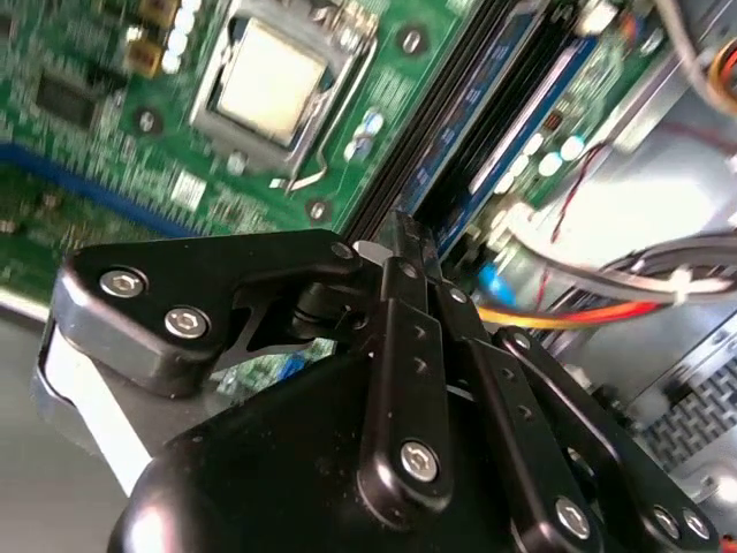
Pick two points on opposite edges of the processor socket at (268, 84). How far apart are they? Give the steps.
Actual size ≈ 4.5 cm
Opposite edges: (213, 52), (326, 117)
Apparent size = √((326 - 213)² + (117 - 52)²) = 130 px
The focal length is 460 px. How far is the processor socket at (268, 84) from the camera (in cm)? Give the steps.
Distance from the camera = focal length × actual size / apparent size = 460 × 4.5 / 130 = 15.9 cm
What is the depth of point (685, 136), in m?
0.192
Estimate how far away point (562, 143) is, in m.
0.175
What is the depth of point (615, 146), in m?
0.189
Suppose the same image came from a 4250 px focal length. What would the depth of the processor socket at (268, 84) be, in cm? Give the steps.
Distance from the camera = focal length × actual size / apparent size = 4250 × 4.5 / 130 = 147.1 cm
